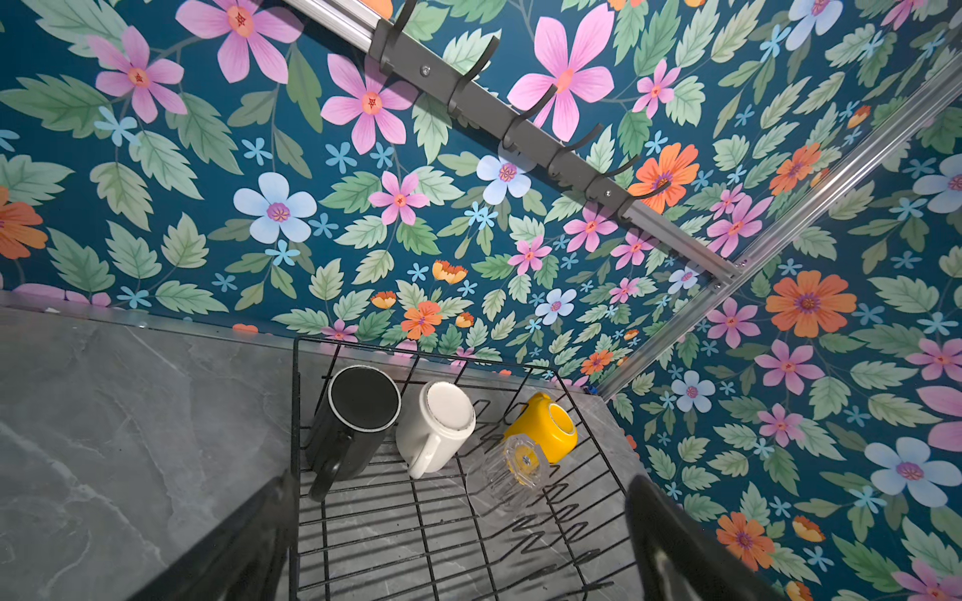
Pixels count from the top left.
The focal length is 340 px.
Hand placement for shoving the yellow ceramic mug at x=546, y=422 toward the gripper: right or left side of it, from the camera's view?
right
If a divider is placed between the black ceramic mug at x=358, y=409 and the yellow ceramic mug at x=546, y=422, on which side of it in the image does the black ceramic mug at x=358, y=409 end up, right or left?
left
